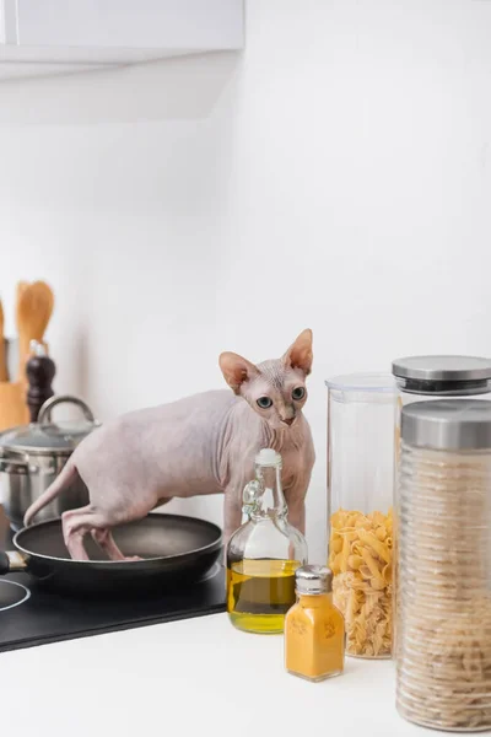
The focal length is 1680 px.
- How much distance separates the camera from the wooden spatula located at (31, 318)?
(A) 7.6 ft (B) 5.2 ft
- (A)
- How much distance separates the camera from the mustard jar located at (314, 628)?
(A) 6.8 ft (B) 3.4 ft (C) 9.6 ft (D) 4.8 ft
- (D)
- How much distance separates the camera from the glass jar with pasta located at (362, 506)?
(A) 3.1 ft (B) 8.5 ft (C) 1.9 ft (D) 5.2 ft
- (D)
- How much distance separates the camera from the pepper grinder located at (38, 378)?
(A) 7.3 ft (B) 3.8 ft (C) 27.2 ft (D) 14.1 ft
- (A)
